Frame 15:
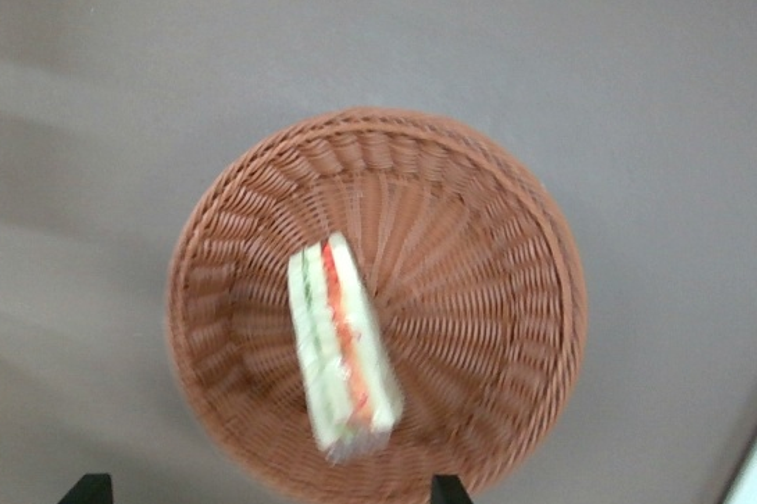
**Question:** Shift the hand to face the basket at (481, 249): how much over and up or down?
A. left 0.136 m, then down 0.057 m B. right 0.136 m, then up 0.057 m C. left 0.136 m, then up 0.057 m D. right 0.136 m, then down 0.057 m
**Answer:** B

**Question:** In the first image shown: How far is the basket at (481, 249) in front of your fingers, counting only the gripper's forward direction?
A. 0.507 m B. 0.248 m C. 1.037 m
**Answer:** B

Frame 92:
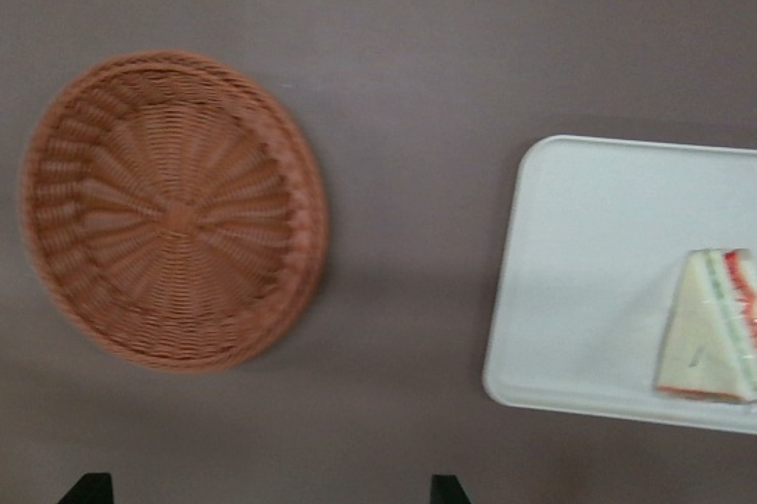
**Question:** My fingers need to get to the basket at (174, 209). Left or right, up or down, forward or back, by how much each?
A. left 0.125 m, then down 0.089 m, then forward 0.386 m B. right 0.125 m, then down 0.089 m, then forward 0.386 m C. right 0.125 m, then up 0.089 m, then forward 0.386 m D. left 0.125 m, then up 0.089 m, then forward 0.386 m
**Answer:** D

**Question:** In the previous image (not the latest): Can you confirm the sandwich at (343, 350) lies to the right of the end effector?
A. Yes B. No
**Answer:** A

